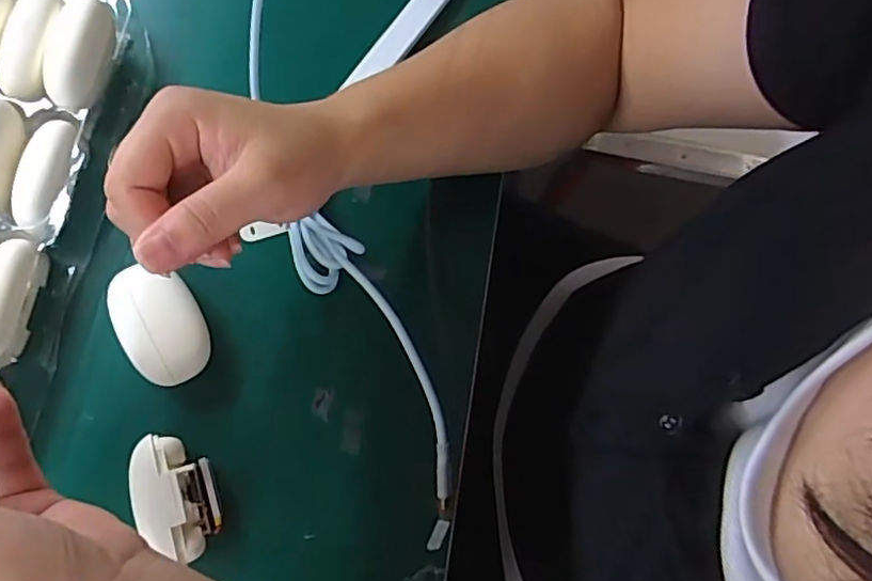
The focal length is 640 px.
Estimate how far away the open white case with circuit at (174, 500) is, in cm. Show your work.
Opposite edges: (162, 435), (188, 565)
Real size ≈ 6.7 cm
Size in pixels = √((188 − 162)² + (565 − 435)²) = 133 px
Depth = focal length × real size / size in pixels = 640 × 6.7 / 133 = 32.2 cm
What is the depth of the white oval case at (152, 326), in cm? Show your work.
Opposite edges: (130, 266), (188, 382)
Real size ≈ 7.1 cm
Size in pixels = √((188 − 130)² + (382 − 266)²) = 130 px
Depth = focal length × real size / size in pixels = 640 × 7.1 / 130 = 35.0 cm
